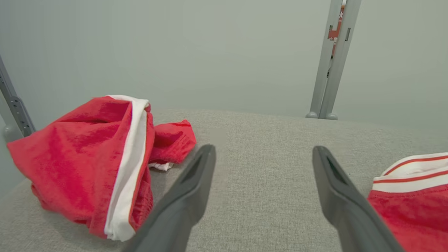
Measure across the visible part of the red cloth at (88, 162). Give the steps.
Physical size ≈ 11.5 cm
Edge pixels: (55, 212), (133, 97)
Apparent size = √((133 − 55)² + (212 − 97)²) = 139 px
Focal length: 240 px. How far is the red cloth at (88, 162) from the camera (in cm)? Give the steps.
Distance from the camera = focal length × physical size / apparent size = 240 × 11.5 / 139 = 19.9 cm
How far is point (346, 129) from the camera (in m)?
0.41
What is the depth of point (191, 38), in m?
0.66
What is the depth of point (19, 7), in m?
0.61
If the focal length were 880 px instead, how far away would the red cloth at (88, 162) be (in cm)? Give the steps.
Distance from the camera = focal length × physical size / apparent size = 880 × 11.5 / 139 = 72.8 cm
